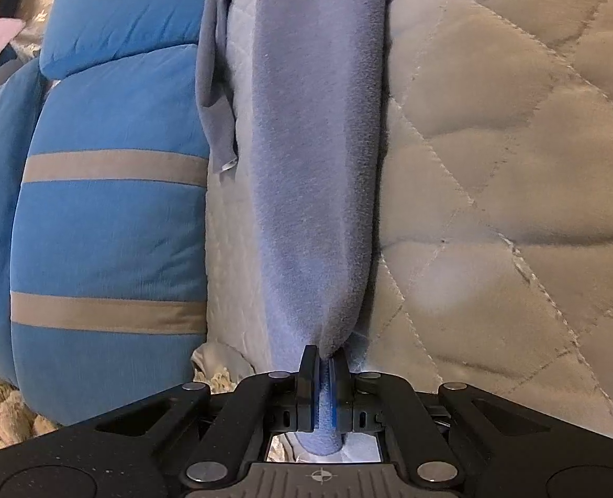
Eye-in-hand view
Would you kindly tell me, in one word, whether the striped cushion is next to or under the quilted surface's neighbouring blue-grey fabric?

Next

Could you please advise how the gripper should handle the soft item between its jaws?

Keep a gentle but firm grip near the edge and move slowly so the fabric doesn't slip or bunch up.

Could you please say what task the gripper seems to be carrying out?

Folding or moving cloth

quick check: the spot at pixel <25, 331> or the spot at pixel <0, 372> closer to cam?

the spot at pixel <25, 331>

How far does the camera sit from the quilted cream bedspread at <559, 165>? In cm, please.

around 7.3 centimeters

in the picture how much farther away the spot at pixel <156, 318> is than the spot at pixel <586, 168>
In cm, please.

around 41.1 centimeters

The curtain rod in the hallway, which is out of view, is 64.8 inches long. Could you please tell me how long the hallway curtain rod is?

The hallway curtain rod is 64.8 inches long.

